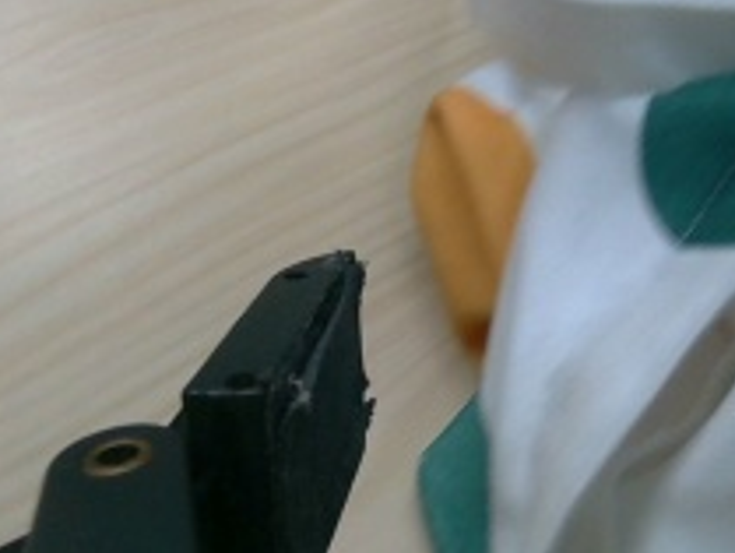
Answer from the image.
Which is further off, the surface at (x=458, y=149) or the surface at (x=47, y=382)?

the surface at (x=458, y=149)

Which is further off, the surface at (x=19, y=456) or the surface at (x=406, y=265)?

the surface at (x=406, y=265)

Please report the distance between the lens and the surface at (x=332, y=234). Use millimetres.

242 mm

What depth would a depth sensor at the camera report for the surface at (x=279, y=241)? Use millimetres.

239 mm

